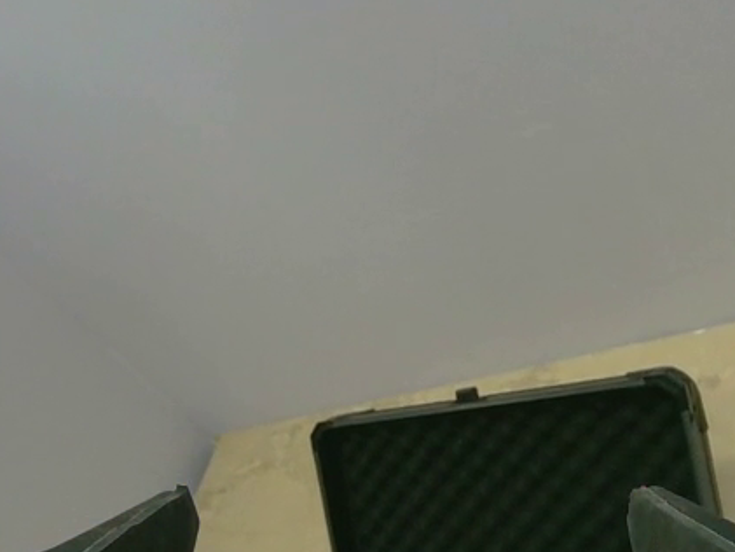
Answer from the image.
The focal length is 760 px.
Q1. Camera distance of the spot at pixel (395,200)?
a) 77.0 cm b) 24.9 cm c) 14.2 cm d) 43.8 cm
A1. a) 77.0 cm

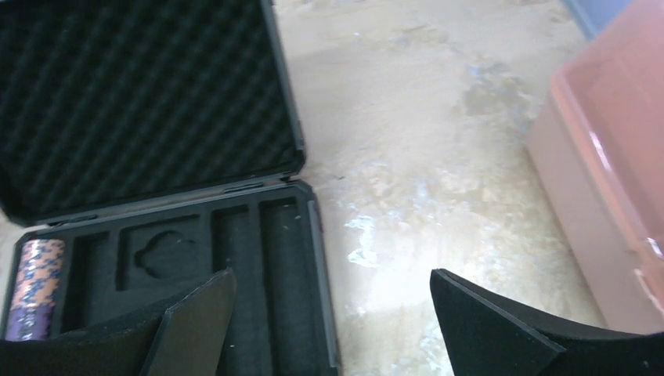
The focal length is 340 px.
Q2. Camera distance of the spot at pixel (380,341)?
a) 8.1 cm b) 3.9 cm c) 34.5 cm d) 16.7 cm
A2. c) 34.5 cm

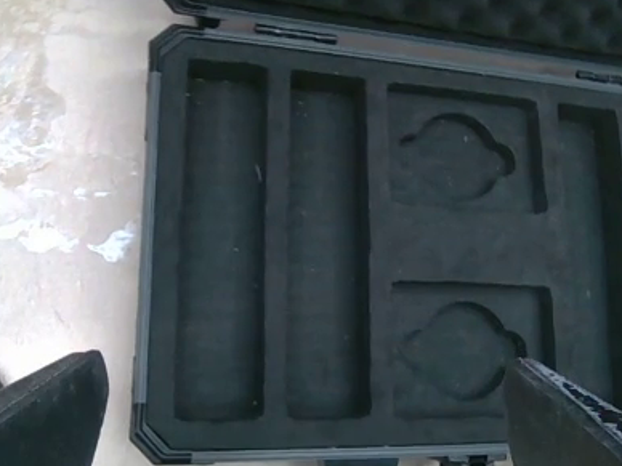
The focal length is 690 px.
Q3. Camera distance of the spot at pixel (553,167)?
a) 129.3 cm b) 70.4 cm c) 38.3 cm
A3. c) 38.3 cm

